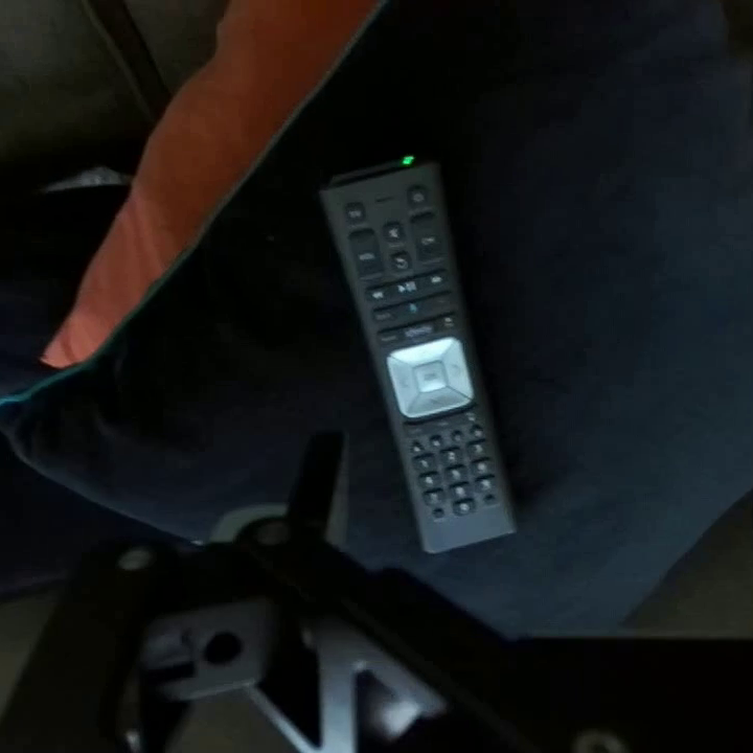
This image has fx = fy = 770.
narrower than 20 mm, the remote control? no
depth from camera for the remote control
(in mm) approx. 313 mm
